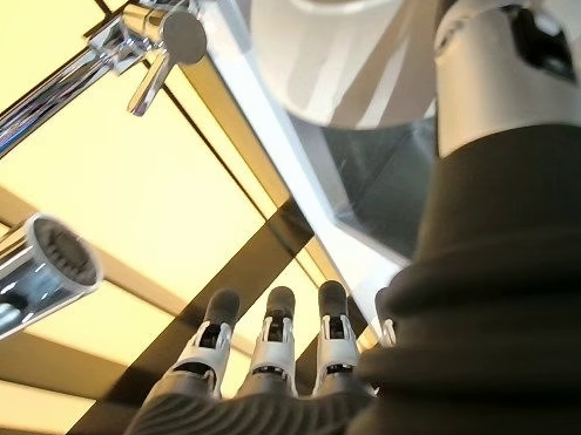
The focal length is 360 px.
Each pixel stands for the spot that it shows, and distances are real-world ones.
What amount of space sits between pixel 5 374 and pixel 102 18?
435 mm

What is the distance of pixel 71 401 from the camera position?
0.552 m

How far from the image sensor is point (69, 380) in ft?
1.750

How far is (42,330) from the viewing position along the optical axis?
0.470 m

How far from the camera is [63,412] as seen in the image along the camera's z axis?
0.551 meters

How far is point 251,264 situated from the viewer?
662 millimetres

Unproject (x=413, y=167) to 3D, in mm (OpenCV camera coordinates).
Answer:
(209, -84, 598)

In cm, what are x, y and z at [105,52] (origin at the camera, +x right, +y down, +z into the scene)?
(-17.8, -16.0, 35.6)

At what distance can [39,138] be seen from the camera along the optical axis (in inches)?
14.56

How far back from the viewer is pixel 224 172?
538 mm

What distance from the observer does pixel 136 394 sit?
640mm

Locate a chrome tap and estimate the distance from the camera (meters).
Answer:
(25, 122), 0.345 meters
